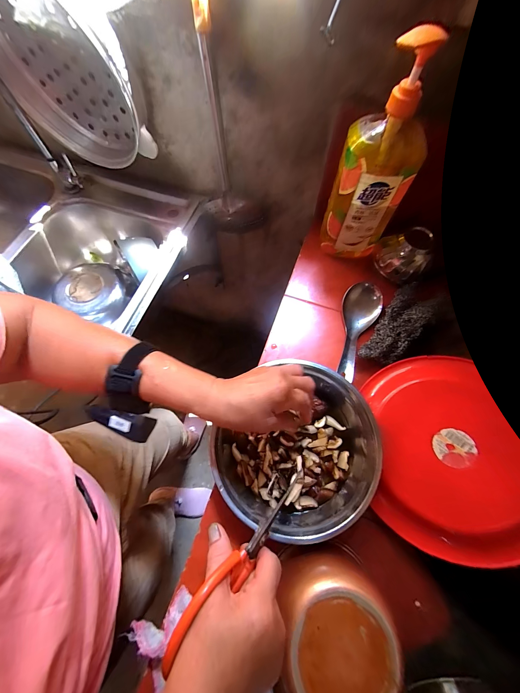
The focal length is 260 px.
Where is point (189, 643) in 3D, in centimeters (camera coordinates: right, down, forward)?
(-5.4, 22.5, 19.7)

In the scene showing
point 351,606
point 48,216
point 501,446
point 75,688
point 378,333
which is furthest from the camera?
point 48,216

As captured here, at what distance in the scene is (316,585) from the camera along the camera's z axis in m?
0.268

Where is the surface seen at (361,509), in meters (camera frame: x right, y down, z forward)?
(0.124, 0.200, 0.320)

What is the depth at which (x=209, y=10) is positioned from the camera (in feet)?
1.212

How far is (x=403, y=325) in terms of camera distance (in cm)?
43.3

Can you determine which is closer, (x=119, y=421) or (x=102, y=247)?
(x=119, y=421)

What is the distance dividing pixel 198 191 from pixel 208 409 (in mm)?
566

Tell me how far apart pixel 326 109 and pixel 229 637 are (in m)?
0.629

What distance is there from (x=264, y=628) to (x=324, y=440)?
0.221 m

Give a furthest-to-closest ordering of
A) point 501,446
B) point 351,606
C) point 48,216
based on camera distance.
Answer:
point 48,216, point 501,446, point 351,606

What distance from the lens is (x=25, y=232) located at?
23.61 inches

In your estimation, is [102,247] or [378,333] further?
[102,247]

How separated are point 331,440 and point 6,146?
3.351ft

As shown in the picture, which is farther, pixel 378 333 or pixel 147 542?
pixel 147 542

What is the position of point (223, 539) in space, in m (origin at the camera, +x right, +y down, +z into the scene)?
(-0.037, 0.194, 0.262)

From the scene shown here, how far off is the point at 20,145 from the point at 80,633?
97.5cm

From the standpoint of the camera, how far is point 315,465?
14.69 inches

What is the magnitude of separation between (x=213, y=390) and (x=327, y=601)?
238 millimetres

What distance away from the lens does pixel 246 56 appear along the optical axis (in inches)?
15.42

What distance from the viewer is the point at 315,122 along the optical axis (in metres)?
0.420

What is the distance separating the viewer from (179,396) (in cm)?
28.2

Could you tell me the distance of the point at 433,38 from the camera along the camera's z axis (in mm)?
269
